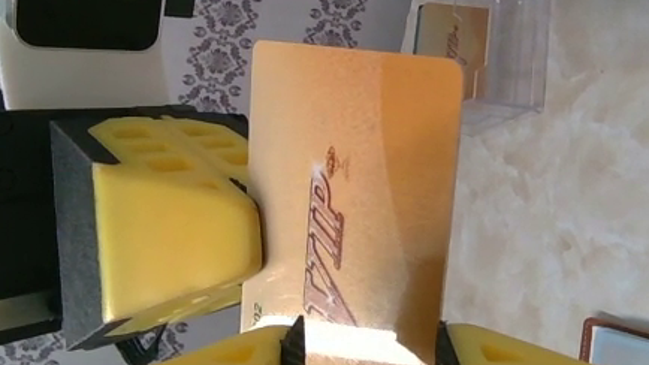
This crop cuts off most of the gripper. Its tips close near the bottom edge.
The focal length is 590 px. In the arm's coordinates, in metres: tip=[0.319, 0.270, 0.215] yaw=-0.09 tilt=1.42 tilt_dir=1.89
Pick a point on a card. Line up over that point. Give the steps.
Card: pixel (358, 199)
Where the gripper would land: (418, 359)
Gap right in the image ~ 0.007 m (measured in the arm's xy plane; from this camera angle, the point appears left of the landing spot)
Gap up in the image ~ 0.024 m
Image right, in the arm's axes = (cos(yaw), sin(yaw)) = (cos(-0.09), sin(-0.09)) = (0.996, -0.090)
Image up, in the arm's axes = (-sin(yaw), cos(yaw)) = (0.090, 0.996)
Move = gap right * image right + gap up * image up = 0.007 * (0.996, -0.090) + 0.024 * (0.090, 0.996) = (0.009, 0.023) m
Goal = tip + move = (0.319, 0.270) + (0.009, 0.023) = (0.328, 0.293) m
Length of the move = sqrt(0.009**2 + 0.023**2) = 0.025 m
Already lined up (within 0.02 m)? 0.025 >= 0.02, so no
